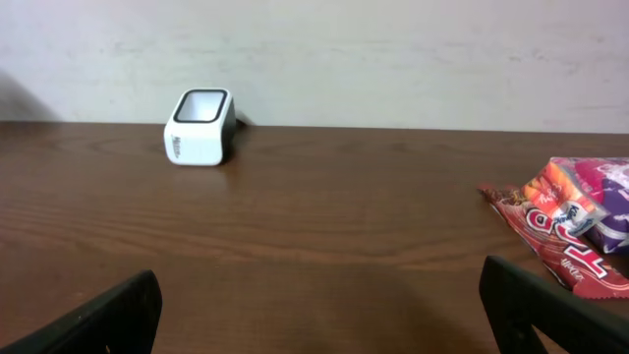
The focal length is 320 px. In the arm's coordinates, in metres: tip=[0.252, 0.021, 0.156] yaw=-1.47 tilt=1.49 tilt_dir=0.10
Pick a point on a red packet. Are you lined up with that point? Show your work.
Red packet: pixel (562, 232)
Spot straight below the gripper: below the picture
Gap right in the picture: about 0.246 m
Gap up in the picture: about 0.180 m
Picture right, in the arm's axes = (cos(yaw), sin(yaw)) = (cos(-1.47), sin(-1.47)) = (0.101, -0.995)
Picture up, in the arm's axes = (-sin(yaw), cos(yaw)) = (0.995, 0.101)
Move = gap right * picture right + gap up * picture up = 0.246 * (0.101, -0.995) + 0.180 * (0.995, 0.101) = (0.204, -0.227) m
New position = tip + move = (0.252, 0.021) + (0.204, -0.227) = (0.456, -0.206) m
Distance to move = sqrt(0.204^2 + (-0.227)^2) = 0.305 m
Lined up (within 0.02 m)? 0.305 >= 0.02, so no
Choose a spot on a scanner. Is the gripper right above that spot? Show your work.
Scanner: pixel (199, 127)
Spot straight below the gripper: below the picture
Gap right in the picture: about -0.163 m
Gap up in the picture: about 0.364 m
Picture right, in the arm's axes = (cos(yaw), sin(yaw)) = (cos(-1.47), sin(-1.47)) = (0.101, -0.995)
Picture up, in the arm's axes = (-sin(yaw), cos(yaw)) = (0.995, 0.101)
Move = gap right * picture right + gap up * picture up = -0.163 * (0.101, -0.995) + 0.364 * (0.995, 0.101) = (0.346, 0.199) m
New position = tip + move = (0.252, 0.021) + (0.346, 0.199) = (0.598, 0.220) m
Distance to move = sqrt(0.346^2 + 0.199^2) = 0.399 m
Lined up (within 0.02 m)? 0.399 >= 0.02, so no
